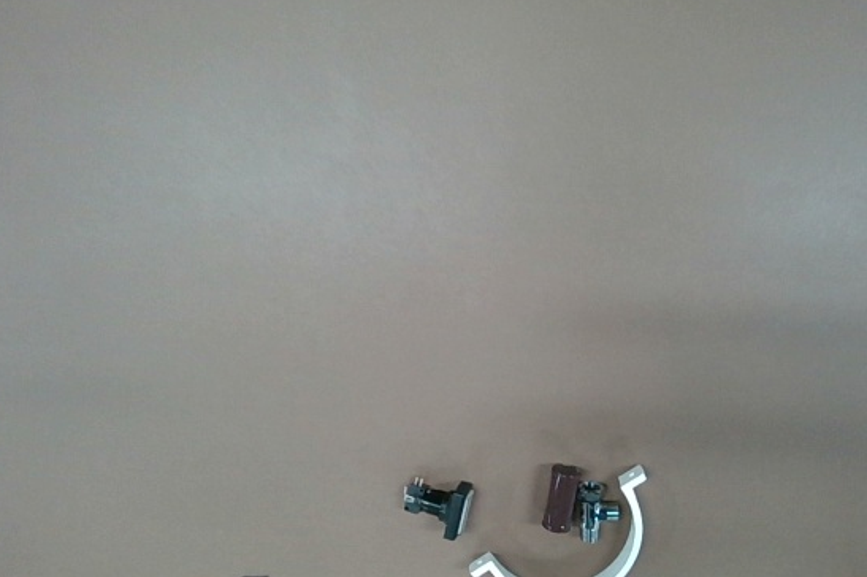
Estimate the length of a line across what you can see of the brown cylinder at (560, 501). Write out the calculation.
Actual size ~ 6.5 cm
Edge pixels: (555, 532), (567, 466)
Size in the image = sqrt((567 - 555)**2 + (532 - 466)**2) = 67 px
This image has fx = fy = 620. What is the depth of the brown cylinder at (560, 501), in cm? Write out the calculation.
Distance from the camera = focal length * actual size / size in the image = 620 * 6.5 / 67 = 60.1 cm
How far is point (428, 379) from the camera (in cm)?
58.8
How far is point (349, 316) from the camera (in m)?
0.576
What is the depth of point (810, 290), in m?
0.559
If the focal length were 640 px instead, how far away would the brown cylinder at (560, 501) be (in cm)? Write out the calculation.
Distance from the camera = focal length * actual size / size in the image = 640 * 6.5 / 67 = 62.1 cm
